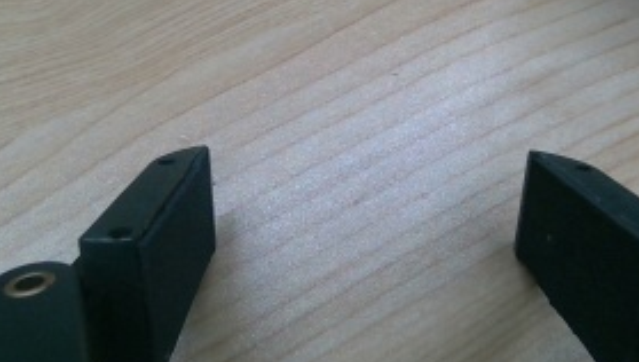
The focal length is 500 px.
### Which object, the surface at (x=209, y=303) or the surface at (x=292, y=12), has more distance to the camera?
the surface at (x=292, y=12)

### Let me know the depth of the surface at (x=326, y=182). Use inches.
roughly 4.6 inches

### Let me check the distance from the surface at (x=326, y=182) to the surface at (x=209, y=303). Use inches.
roughly 1.5 inches

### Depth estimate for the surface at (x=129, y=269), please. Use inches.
roughly 2.5 inches

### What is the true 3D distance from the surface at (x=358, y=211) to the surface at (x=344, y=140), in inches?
roughly 0.7 inches

